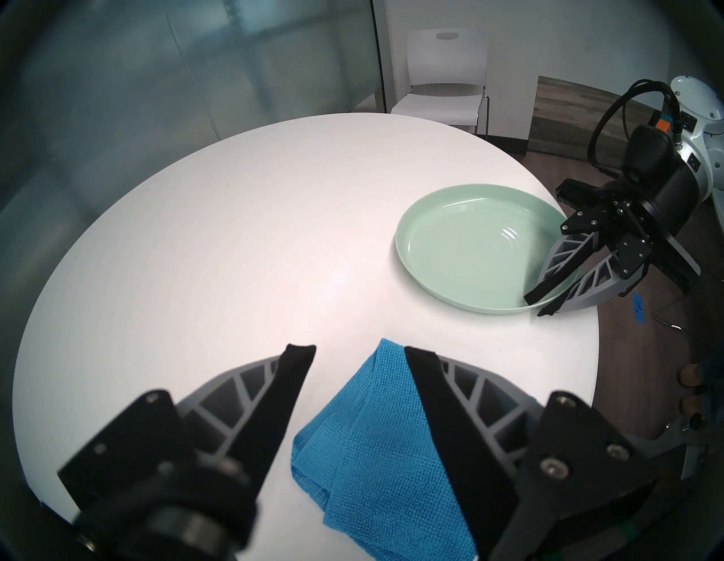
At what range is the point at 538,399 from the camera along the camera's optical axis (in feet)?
0.61

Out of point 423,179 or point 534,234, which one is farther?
point 423,179

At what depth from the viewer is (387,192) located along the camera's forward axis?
0.39 m

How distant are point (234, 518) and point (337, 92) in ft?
5.46

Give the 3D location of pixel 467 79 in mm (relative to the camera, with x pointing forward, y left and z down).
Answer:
(1408, -605, -1133)

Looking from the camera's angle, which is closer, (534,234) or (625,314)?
(534,234)

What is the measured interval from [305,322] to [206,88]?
0.92 metres

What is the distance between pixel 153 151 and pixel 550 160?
2179 mm

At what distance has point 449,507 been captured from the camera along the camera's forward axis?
137 millimetres

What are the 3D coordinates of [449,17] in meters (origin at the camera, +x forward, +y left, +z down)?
(1.318, -0.519, -1.520)

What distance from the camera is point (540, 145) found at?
182.9 cm

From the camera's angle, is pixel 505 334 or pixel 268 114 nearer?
pixel 505 334

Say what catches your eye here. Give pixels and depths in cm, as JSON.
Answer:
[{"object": "mint-green plate", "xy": [466, 250], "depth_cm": 29.0}]

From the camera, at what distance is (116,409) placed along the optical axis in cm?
22.9

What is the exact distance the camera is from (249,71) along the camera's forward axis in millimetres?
877

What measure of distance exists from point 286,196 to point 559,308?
38.0 centimetres

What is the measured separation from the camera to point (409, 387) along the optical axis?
20.0 cm

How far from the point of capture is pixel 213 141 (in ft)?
2.79
